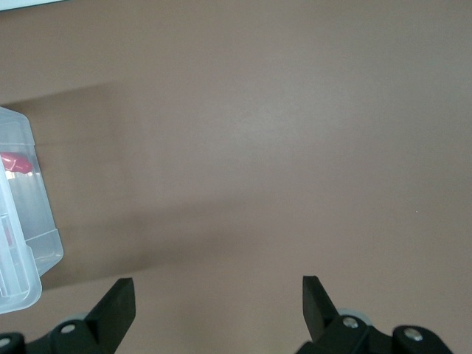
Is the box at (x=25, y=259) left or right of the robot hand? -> The box at (x=25, y=259)? left.
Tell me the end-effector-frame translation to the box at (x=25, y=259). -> It's 32.8 cm to the left, 10.5 cm down and 28.3 cm forward.
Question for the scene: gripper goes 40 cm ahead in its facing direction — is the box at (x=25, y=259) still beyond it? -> No.
